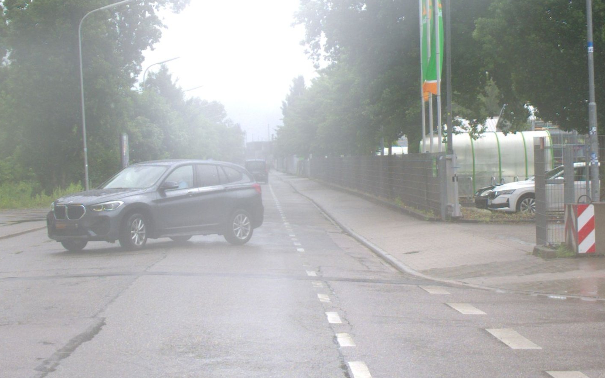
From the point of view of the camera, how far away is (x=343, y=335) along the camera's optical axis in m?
11.9

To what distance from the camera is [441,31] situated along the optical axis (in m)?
42.4

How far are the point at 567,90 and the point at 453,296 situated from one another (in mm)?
20254

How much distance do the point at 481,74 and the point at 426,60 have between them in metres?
1.88

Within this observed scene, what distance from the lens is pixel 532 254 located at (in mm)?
21352

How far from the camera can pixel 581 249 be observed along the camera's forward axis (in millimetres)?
21186

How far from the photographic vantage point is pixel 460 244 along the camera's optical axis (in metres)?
24.3

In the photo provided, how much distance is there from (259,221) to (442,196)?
461 inches

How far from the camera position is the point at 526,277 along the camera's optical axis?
18786 millimetres

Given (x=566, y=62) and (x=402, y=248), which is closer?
(x=402, y=248)

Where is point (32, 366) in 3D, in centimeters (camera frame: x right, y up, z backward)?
(-184, -121, -993)

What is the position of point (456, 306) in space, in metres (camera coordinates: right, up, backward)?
(1.56, -1.18, -14.85)

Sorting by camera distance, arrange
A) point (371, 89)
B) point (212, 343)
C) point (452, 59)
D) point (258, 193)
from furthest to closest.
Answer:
1. point (371, 89)
2. point (452, 59)
3. point (258, 193)
4. point (212, 343)

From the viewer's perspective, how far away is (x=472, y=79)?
47.6m

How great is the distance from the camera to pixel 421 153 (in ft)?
144

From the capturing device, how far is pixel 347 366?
1037cm

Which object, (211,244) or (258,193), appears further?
(258,193)

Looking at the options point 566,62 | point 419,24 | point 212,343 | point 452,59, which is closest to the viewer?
point 212,343

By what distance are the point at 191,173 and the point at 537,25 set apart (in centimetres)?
1407

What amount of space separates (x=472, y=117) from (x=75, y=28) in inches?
1471

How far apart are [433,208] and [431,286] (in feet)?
67.9

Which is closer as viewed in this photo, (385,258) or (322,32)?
(385,258)

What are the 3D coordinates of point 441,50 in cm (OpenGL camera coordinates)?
(398, 396, -4190)
